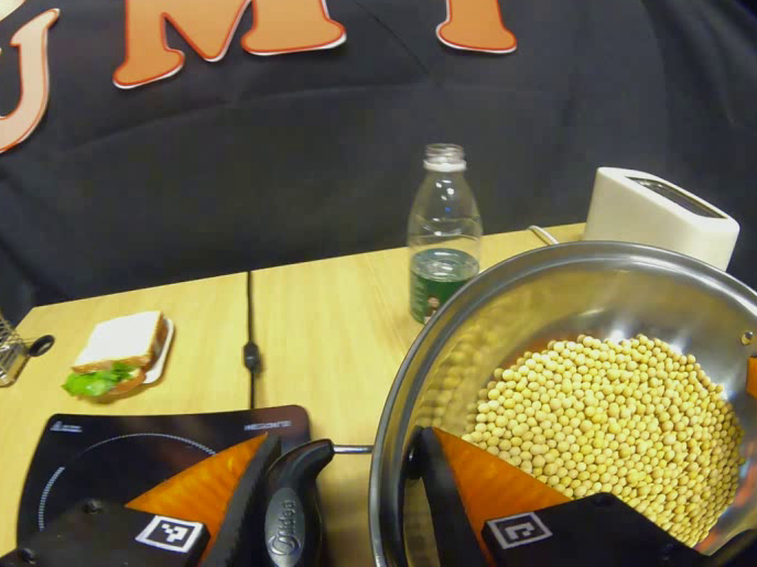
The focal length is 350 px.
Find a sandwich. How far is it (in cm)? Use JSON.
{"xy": [121, 351], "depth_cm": 32.6}
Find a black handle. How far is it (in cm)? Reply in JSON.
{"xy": [292, 525], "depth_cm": 8.0}
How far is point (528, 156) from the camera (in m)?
0.487
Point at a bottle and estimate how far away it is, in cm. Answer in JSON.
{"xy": [444, 219], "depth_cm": 26.8}
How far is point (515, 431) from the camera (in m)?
0.166
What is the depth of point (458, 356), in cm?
16.9
